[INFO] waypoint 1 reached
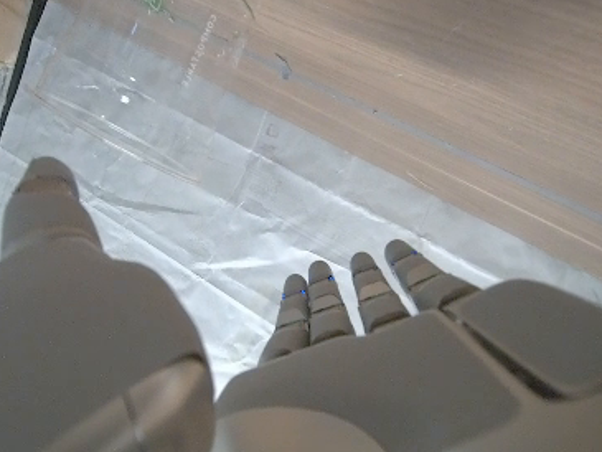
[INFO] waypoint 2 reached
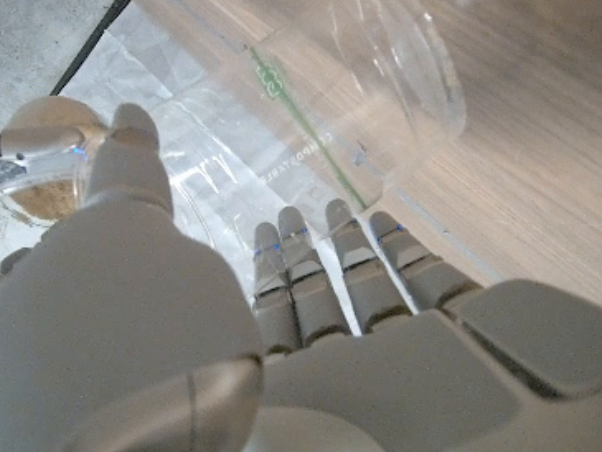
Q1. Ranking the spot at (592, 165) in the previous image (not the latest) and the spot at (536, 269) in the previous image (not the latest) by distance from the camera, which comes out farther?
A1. the spot at (536, 269) in the previous image (not the latest)

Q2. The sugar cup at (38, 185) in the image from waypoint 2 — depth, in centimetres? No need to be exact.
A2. about 15 centimeters

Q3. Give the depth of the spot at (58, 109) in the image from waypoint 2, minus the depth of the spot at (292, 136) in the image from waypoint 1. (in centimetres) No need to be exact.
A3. -47 centimeters

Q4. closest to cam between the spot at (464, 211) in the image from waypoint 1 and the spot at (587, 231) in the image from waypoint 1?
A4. the spot at (587, 231) in the image from waypoint 1

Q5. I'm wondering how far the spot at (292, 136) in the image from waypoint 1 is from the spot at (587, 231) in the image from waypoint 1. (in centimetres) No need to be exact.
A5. about 44 centimeters

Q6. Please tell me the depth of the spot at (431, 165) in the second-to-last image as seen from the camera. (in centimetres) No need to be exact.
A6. about 46 centimeters

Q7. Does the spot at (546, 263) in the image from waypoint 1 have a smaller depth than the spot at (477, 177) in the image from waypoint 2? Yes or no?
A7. no

